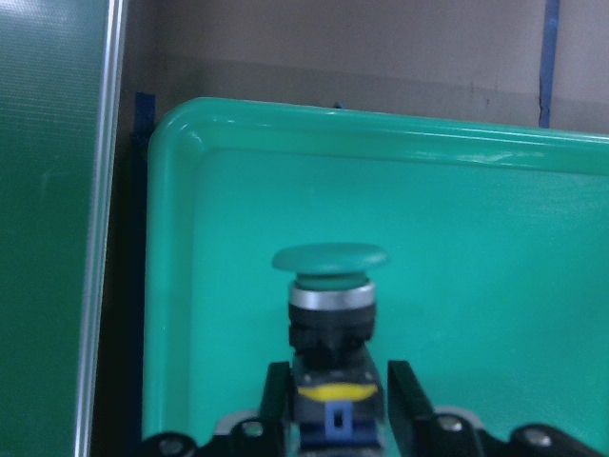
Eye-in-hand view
- From the camera, how far is the spot at 295,175? Answer in a sentence.
- The z-distance from the camera to the spot at 295,175 is 24.7cm.
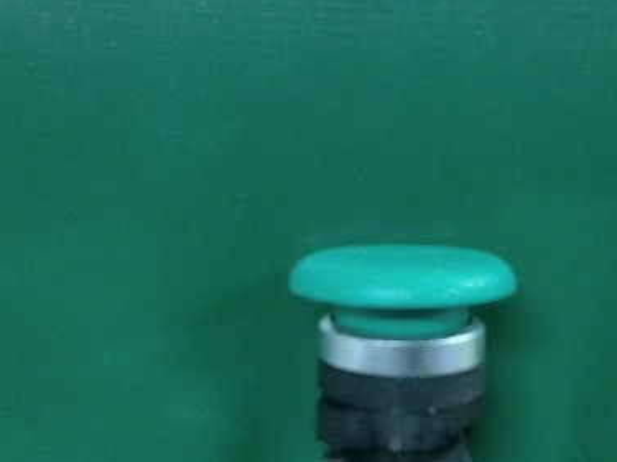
- From the camera, how far is the spot at 117,296? Answer in a sentence.
- The z-distance from the camera to the spot at 117,296 is 15.0cm.
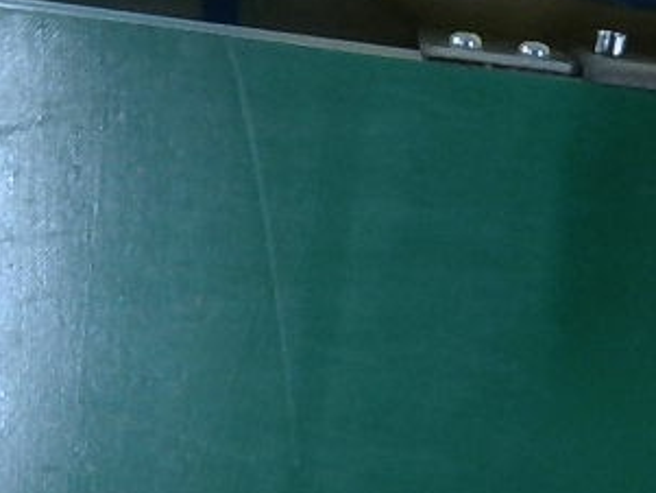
- From the camera, how far is the spot at 245,44? Answer in a sentence.
- The z-distance from the camera to the spot at 245,44 is 21.3cm.
